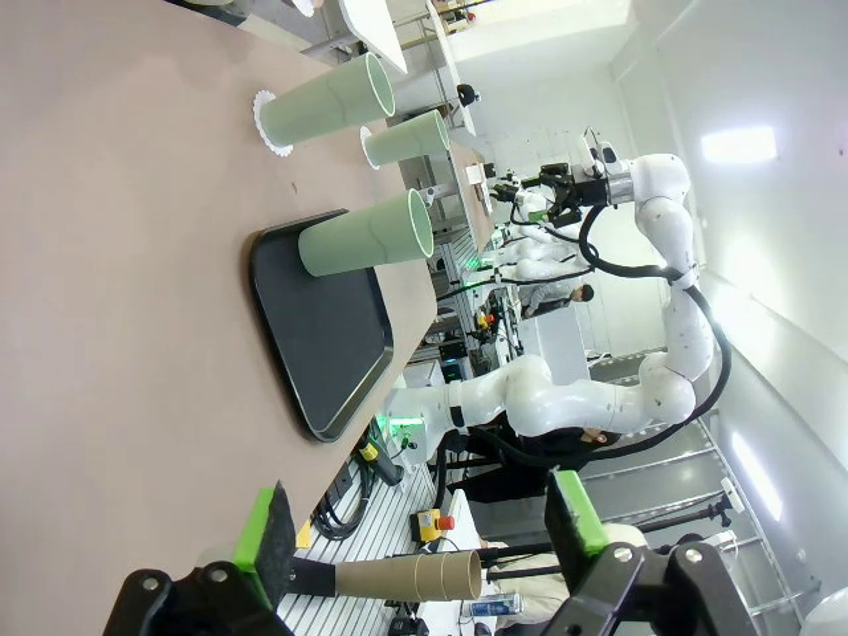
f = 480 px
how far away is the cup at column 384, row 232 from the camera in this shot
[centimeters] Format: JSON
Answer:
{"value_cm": 55.2}
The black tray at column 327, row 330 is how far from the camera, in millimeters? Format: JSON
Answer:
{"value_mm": 632}
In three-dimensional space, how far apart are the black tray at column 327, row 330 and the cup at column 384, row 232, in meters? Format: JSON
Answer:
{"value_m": 0.162}
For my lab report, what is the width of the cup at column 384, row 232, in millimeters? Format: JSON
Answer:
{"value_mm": 68}
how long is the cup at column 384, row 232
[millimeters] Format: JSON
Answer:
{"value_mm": 171}
